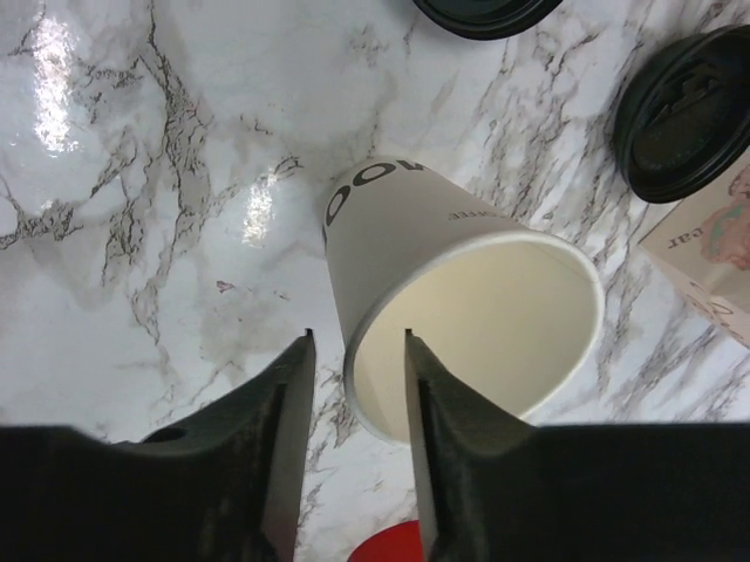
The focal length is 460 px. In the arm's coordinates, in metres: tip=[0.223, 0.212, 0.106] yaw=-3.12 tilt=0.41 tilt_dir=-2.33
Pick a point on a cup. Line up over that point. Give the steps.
Cup: pixel (500, 297)
Spot straight below the gripper: (332, 280)
Offset right in the image ≈ 0.068 m
Offset up in the image ≈ -0.013 m
Image right, in the arm's axes = (cos(yaw), sin(yaw)) = (cos(-3.12), sin(-3.12)) = (-1.000, -0.022)
Image up, in the arm's axes = (-sin(yaw), cos(yaw)) = (0.022, -1.000)
Move = offset right * image right + offset up * image up = 0.068 * (-1.000, -0.022) + (-0.013) * (0.022, -1.000) = (-0.068, 0.012) m
Goal = tip + move = (0.223, 0.212) + (-0.068, 0.012) = (0.155, 0.224) m
Length of the move = sqrt((-0.068)^2 + 0.012^2) = 0.069 m
Lined up before moving (within 0.02 m)? 0.069 >= 0.02, so no
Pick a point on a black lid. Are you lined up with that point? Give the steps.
Black lid: pixel (683, 114)
Spot straight below the gripper: (332, 280)
Offset right in the image ≈ 0.206 m
Offset up in the image ≈ 0.038 m
Image right, in the arm's axes = (cos(yaw), sin(yaw)) = (cos(-3.12), sin(-3.12)) = (-1.000, -0.022)
Image up, in the arm's axes = (-sin(yaw), cos(yaw)) = (0.022, -1.000)
Move = offset right * image right + offset up * image up = 0.206 * (-1.000, -0.022) + 0.038 * (0.022, -1.000) = (-0.205, -0.043) m
Goal = tip + move = (0.223, 0.212) + (-0.205, -0.043) = (0.018, 0.169) m
Length of the move = sqrt((-0.205)^2 + (-0.043)^2) = 0.209 m
Lined up (within 0.02 m)? 0.209 >= 0.02, so no
